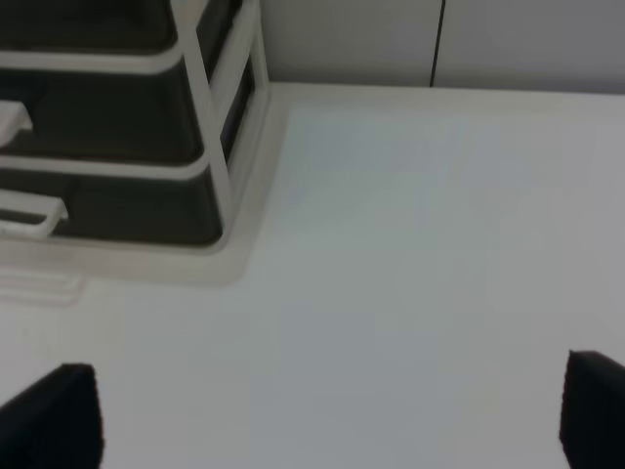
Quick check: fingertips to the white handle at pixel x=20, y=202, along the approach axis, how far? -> Roughly 33.2 cm
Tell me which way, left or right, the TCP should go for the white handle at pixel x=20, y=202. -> Left
